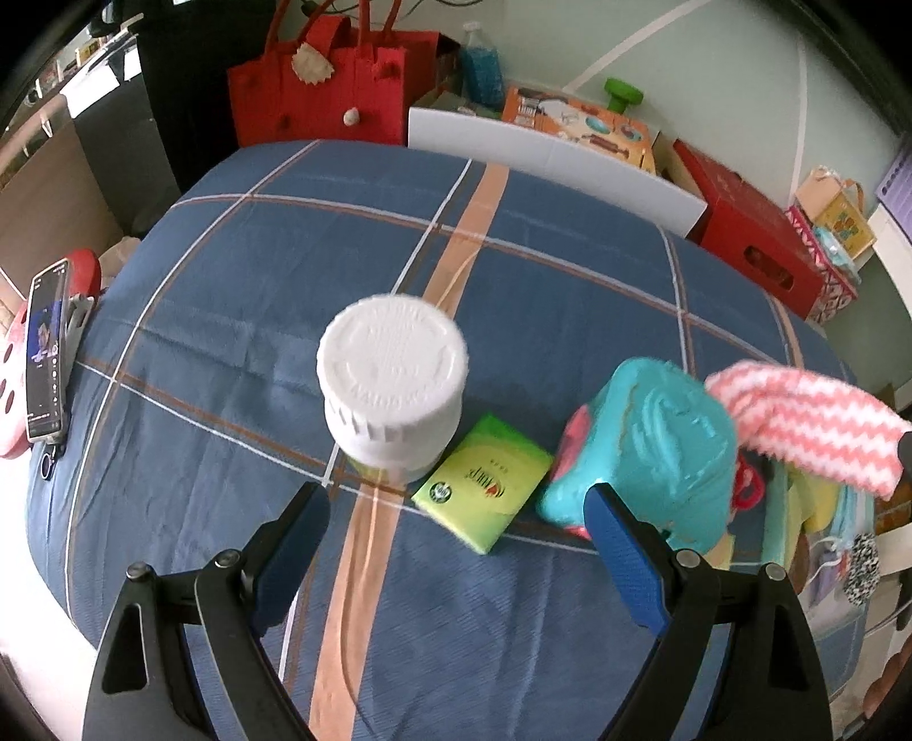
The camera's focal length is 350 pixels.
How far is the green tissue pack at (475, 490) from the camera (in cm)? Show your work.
Physical size ≈ 6.2 cm
Opposite edges: (447, 528), (519, 433)
Size in the image = √((519 − 447)² + (528 − 433)²) = 119 px
Depth = focal length × physical size ÷ size in the image = 350 × 6.2 ÷ 119 = 18.2 cm
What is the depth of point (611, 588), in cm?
17.1
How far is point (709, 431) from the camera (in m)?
0.127
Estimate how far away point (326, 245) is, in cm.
24.9
